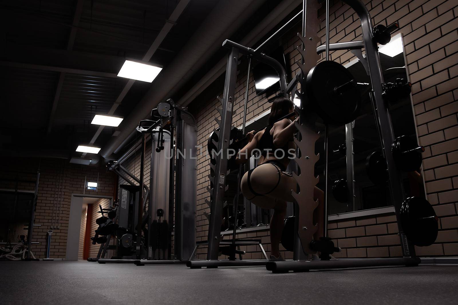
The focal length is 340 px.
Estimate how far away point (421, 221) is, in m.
2.061
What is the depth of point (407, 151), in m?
2.219
